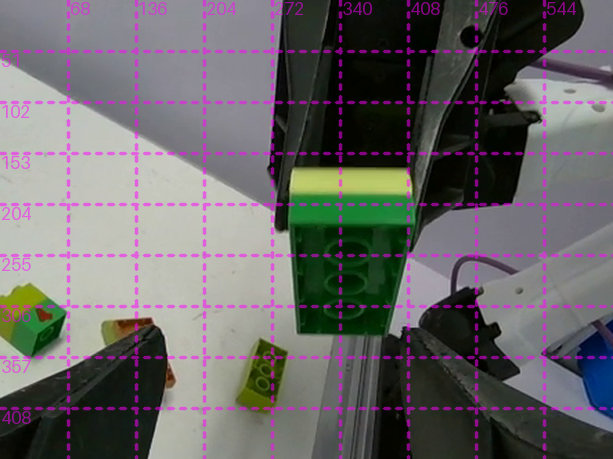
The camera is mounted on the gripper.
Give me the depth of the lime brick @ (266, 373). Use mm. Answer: The range from the camera to the lime brick @ (266, 373) is 495 mm.
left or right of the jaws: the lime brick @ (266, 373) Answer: To reach the lime brick @ (266, 373), the hand has to go left.
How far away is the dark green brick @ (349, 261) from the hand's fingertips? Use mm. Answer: Distance from the fingertips to the dark green brick @ (349, 261): 29 mm.
